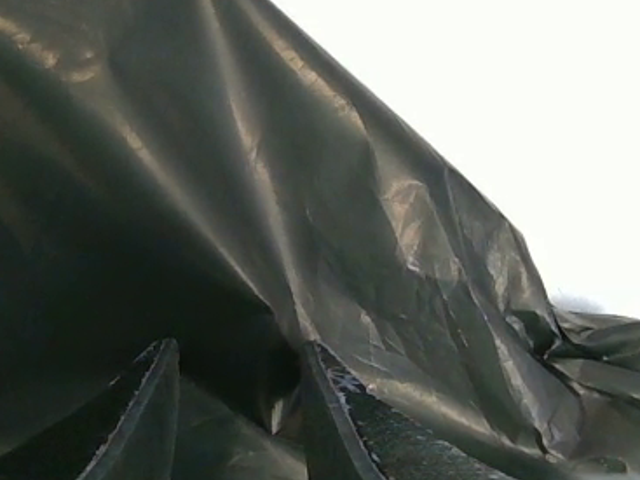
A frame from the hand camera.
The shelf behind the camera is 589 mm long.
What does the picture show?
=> A crumpled, shiny dark plastic sheet or bag fills most of the view against a bright white background, with two gripper fingers at the bottom.
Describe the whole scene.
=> A dark, glossy, wrinkled sheet of what looks like plastic covers most of the view, with light catching on its folds. It bunches up at the lower right, and the upper right is plain bright white. Two dark gripper fingers with worn, pale edges reach in from the bottom.
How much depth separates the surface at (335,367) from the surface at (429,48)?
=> 2.2 inches
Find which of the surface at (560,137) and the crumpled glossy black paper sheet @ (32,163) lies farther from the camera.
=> the surface at (560,137)
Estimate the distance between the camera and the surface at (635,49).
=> 8.1 inches
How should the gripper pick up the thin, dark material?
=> Pinch a fold gently, without tearing it.
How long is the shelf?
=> The shelf is 589 mm long.
